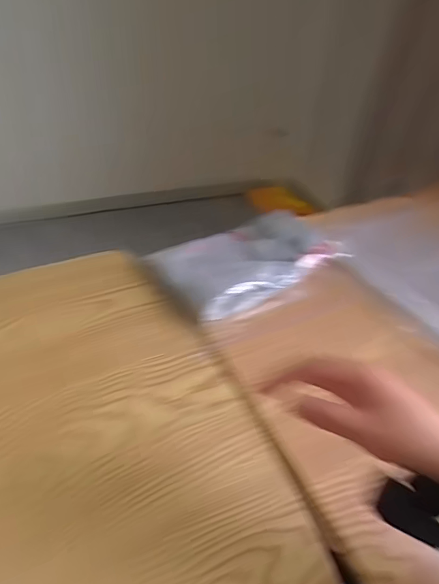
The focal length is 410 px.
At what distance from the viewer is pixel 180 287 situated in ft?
1.99

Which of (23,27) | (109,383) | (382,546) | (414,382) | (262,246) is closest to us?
(382,546)

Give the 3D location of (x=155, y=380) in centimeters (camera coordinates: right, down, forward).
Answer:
(-7.8, 10.8, 50.4)

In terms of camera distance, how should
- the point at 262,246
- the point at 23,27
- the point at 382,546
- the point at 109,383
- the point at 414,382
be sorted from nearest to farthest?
the point at 382,546 < the point at 109,383 < the point at 414,382 < the point at 262,246 < the point at 23,27

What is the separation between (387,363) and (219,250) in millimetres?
296

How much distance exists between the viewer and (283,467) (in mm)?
438

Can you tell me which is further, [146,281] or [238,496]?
[146,281]

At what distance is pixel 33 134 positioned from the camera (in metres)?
1.32

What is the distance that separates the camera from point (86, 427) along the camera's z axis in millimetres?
453

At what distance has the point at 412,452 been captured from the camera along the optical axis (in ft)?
0.92

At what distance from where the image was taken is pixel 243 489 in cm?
41.2

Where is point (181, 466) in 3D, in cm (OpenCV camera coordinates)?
(-3.9, 18.1, 42.8)

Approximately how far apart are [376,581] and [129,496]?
0.24m

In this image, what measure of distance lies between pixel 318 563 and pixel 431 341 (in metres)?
0.33

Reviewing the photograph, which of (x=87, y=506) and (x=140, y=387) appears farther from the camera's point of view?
(x=140, y=387)

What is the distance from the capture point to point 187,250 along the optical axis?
64.2 centimetres

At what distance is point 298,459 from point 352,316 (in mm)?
256

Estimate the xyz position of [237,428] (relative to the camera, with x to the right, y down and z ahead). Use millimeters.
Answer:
(20, 152, 461)

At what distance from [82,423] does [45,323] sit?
18.7 cm

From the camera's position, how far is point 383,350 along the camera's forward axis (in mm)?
589

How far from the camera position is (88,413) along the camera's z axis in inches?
18.23

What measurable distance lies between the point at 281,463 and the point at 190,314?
9.53 inches

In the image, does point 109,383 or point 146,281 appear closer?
point 109,383
